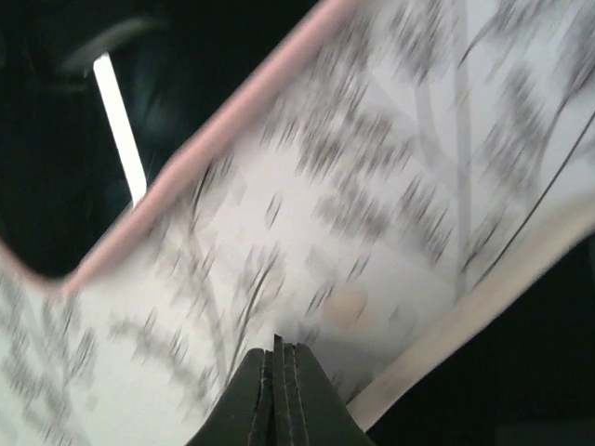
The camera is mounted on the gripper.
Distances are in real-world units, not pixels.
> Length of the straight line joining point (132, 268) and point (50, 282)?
19 mm
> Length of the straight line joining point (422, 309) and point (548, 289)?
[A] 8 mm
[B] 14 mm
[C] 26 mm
[C] 26 mm
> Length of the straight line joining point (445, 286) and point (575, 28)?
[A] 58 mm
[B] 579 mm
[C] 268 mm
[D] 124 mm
[A] 58 mm
